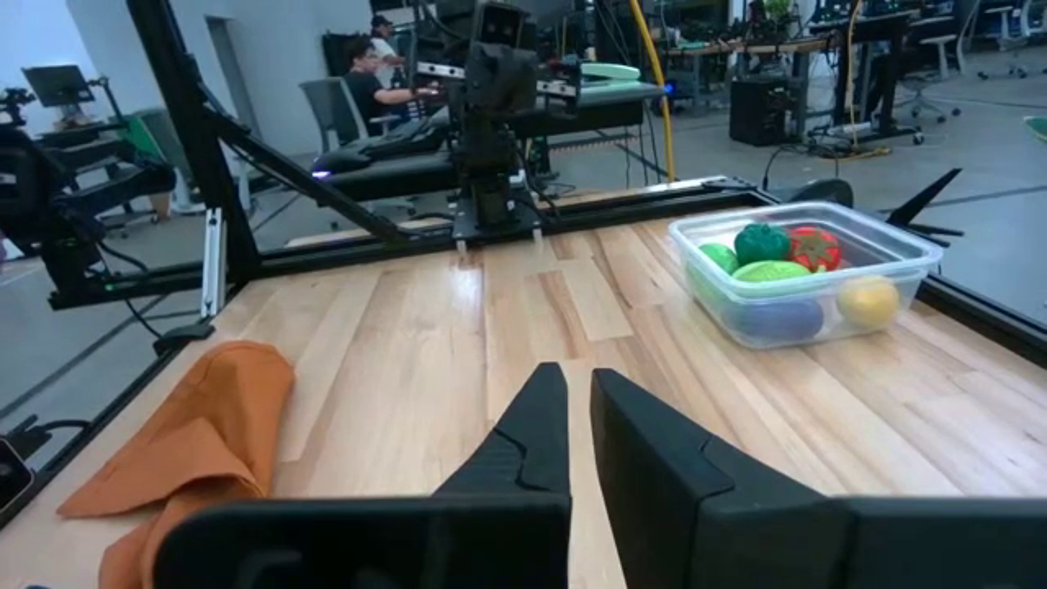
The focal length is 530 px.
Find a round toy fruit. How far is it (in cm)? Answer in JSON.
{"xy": [815, 244], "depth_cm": 49.5}
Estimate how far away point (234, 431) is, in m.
0.39
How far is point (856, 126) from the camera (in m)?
3.96
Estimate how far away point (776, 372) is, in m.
0.41
